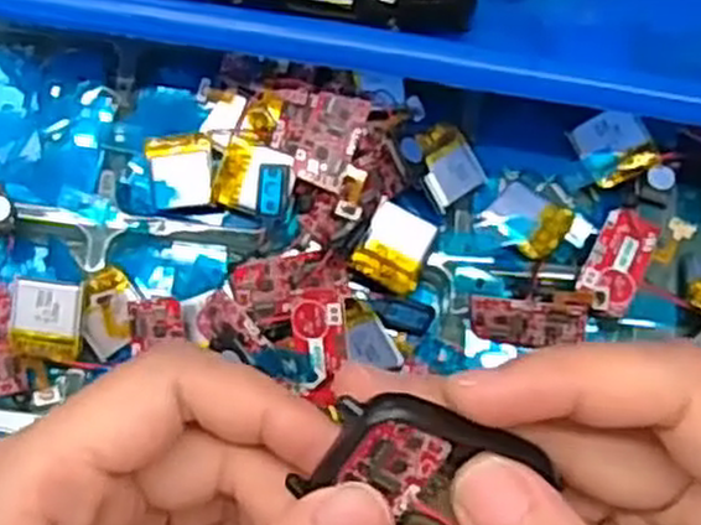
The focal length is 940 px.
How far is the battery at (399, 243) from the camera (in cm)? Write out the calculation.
Edge pixels: (414, 214), (376, 285)
Physical size ≈ 2.1 cm
Size in pixels = √((414 − 376)² + (285 − 214)²) = 81 px
Distance = focal length × physical size ÷ size in pixels = 940 × 2.1 ÷ 81 = 24.4 cm
